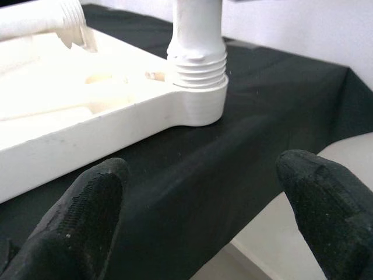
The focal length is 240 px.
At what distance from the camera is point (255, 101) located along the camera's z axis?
0.267 metres

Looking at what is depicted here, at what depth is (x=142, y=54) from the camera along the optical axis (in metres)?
0.260

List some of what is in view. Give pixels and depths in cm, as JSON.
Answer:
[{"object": "corner socket", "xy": [198, 105], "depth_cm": 20.2}]

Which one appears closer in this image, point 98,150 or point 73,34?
point 98,150

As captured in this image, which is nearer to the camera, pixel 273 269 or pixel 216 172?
pixel 216 172

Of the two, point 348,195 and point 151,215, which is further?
point 151,215

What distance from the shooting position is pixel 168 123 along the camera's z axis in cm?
20.8

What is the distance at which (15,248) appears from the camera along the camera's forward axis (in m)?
0.068

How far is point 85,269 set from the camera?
0.203ft

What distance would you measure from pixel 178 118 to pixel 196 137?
0.90 inches

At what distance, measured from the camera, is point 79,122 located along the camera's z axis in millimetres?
151

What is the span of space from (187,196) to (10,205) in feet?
0.380

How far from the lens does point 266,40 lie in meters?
0.433

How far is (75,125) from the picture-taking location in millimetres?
150

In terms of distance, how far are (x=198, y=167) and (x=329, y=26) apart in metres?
0.335

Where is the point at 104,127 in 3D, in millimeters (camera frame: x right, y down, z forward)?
(-59, -9, 164)

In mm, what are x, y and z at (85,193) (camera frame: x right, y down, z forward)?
(-31, 16, 70)

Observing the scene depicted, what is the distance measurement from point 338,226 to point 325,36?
15.70 inches
